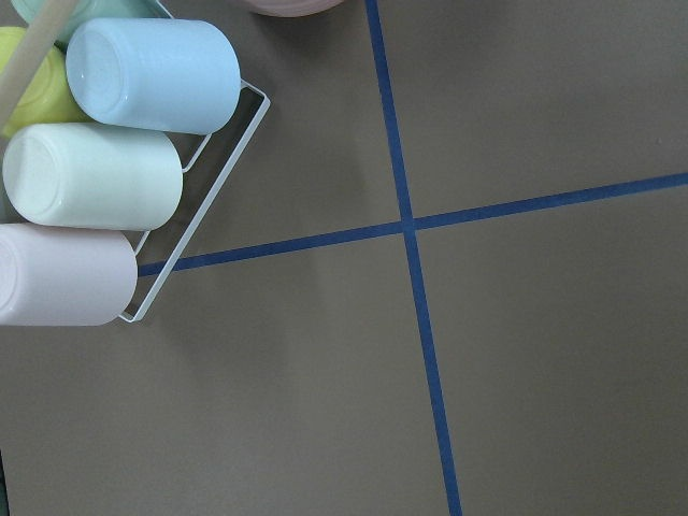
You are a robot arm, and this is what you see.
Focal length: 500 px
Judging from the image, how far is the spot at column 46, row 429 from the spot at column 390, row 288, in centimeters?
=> Around 33 cm, point to point.
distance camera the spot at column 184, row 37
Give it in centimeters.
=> 31 cm or so.
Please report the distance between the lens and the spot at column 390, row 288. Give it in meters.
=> Looks like 0.42 m.
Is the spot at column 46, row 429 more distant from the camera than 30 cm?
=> yes
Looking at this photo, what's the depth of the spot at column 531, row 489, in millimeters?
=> It's about 405 mm away.
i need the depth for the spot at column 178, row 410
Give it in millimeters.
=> 437 mm.
